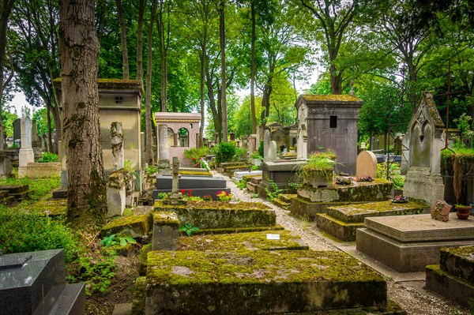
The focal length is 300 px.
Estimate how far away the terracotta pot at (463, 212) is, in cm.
500.8
